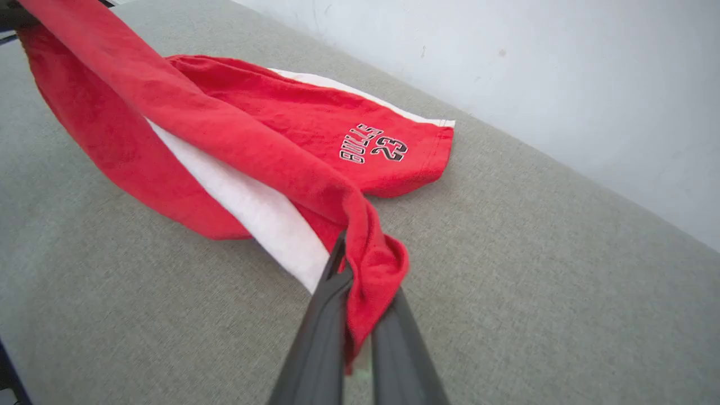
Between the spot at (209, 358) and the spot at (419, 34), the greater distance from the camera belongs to the spot at (419, 34).
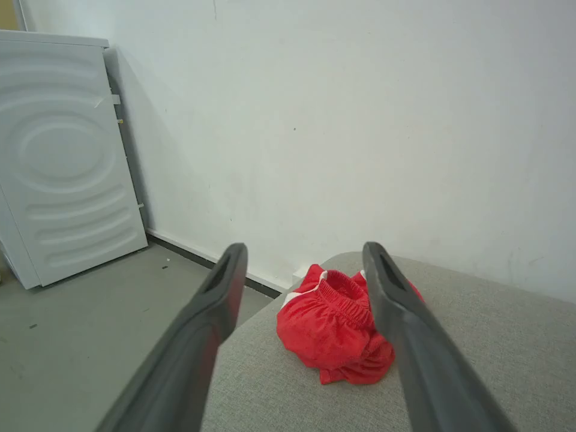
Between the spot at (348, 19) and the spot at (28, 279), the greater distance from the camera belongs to the spot at (28, 279).
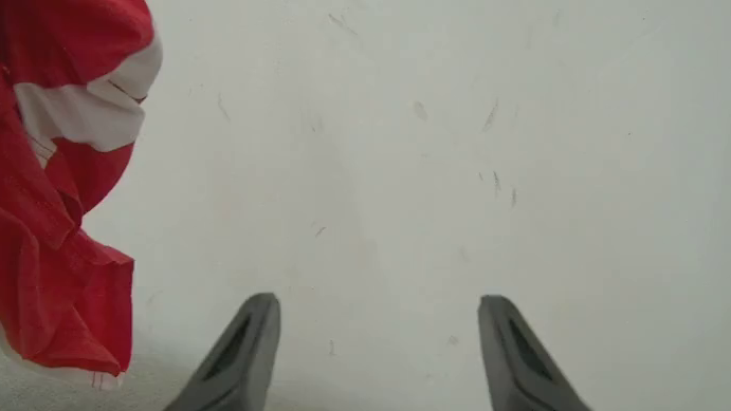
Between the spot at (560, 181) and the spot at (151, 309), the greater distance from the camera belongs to the spot at (151, 309).
